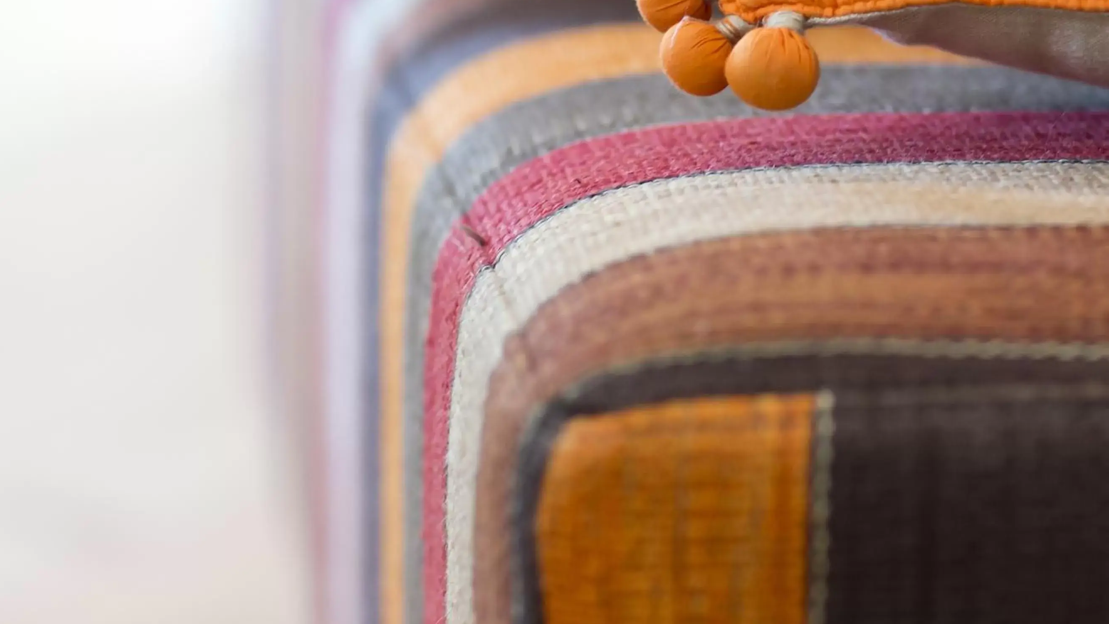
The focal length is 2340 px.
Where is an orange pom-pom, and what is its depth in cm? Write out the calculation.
Pixel: (773, 68)
Opposite edges: (725, 68), (819, 68)
Size in pixels = 819 - 725 = 94 px
Real size: about 1.8 cm
Depth = focal length * real size / size in pixels = 2340 * 1.8 / 94 = 44.8 cm
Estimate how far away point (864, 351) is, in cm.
42.6
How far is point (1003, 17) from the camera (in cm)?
48.1
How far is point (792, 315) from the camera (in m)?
0.431
